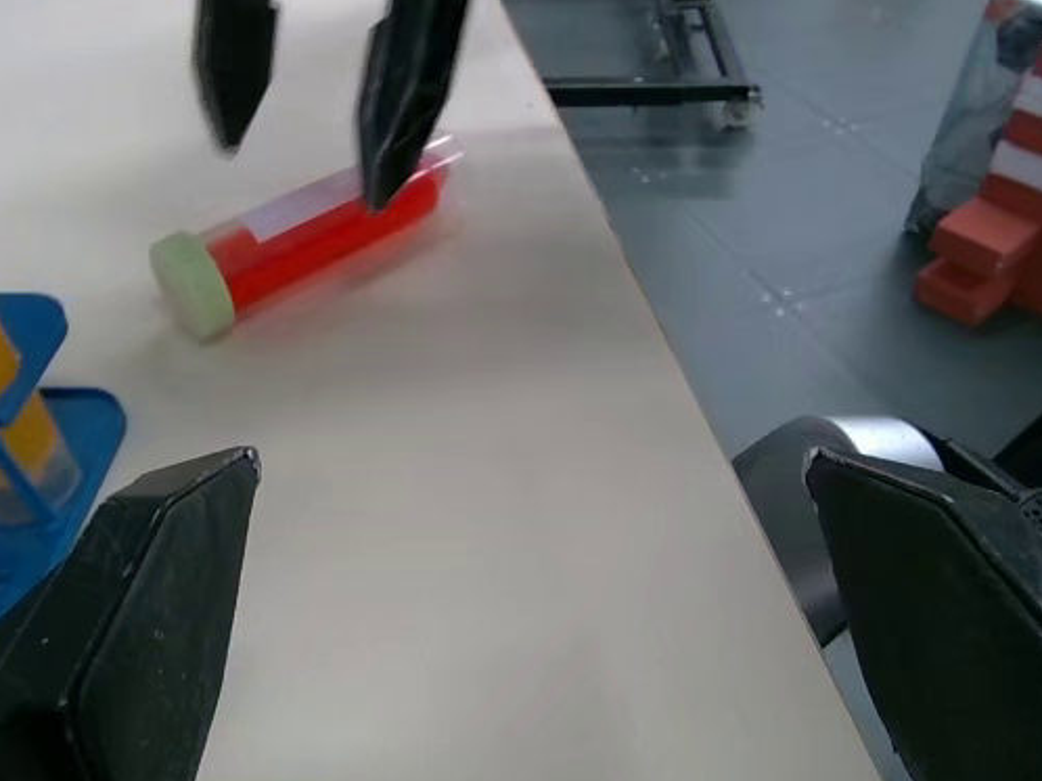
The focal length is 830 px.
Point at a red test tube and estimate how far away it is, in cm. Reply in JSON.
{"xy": [218, 273], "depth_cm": 25.5}
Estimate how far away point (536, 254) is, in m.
0.293
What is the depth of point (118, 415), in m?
0.249
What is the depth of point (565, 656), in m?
0.188
